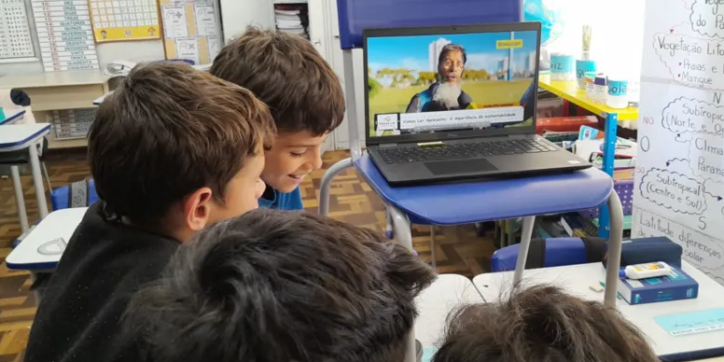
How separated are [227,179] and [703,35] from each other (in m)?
1.39

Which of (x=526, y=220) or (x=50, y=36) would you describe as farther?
(x=50, y=36)

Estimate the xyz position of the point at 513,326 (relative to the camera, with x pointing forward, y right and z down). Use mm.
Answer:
(459, 117, 112)

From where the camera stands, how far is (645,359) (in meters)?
0.44

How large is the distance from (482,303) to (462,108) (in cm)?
72

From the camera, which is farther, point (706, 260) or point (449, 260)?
point (449, 260)

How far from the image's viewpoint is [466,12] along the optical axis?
1.23 metres

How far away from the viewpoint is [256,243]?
0.48 metres

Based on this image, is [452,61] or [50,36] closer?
[452,61]

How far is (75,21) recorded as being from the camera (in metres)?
4.40

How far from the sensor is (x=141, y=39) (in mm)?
4496

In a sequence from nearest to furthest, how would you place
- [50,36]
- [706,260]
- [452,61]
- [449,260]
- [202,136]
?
[202,136] < [452,61] < [706,260] < [449,260] < [50,36]

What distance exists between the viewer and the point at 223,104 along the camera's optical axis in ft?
3.02

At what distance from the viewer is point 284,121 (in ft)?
4.14

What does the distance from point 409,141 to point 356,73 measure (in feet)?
8.16

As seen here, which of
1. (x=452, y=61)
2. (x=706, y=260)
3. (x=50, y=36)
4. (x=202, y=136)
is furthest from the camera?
(x=50, y=36)

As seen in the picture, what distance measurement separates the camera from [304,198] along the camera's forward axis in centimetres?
353

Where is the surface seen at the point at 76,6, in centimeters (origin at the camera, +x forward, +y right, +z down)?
(438, -203, -124)

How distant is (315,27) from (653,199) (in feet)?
9.27

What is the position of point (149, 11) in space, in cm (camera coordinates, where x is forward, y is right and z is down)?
(442, -153, -123)

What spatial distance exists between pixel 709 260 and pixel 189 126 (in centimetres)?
157

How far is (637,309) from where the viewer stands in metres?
1.19

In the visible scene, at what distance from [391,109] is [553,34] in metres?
2.18
